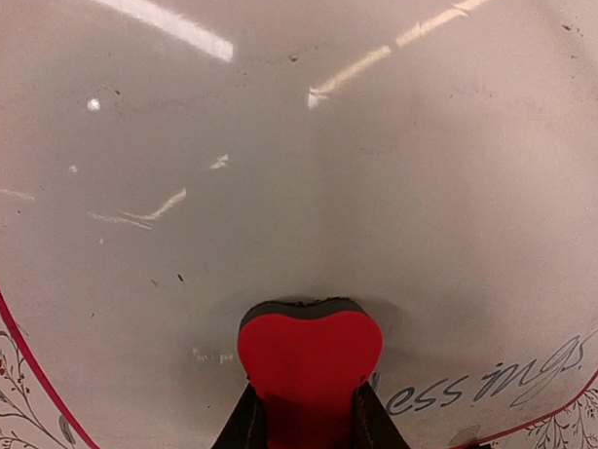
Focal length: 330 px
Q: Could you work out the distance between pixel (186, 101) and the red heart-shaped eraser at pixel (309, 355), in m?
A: 0.069 metres
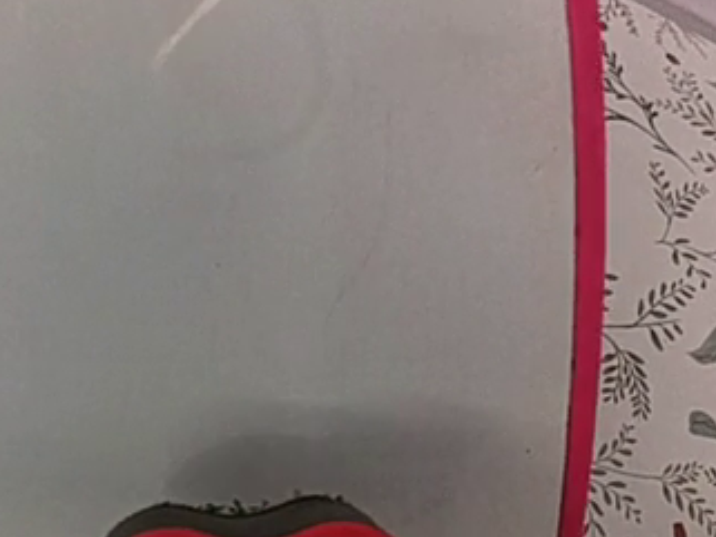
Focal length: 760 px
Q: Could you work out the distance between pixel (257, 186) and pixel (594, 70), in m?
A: 0.057 metres
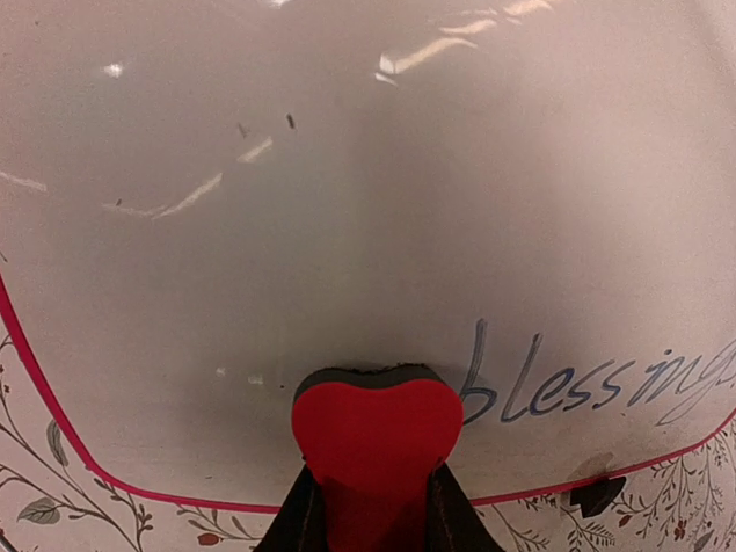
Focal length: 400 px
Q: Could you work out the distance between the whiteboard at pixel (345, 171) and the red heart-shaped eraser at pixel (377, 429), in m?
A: 0.052 metres
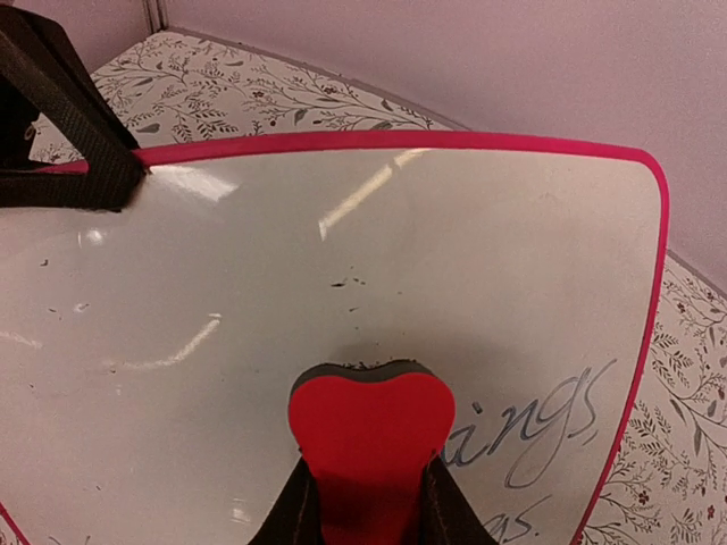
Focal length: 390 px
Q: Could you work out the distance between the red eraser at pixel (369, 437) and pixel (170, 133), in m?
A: 0.437 metres
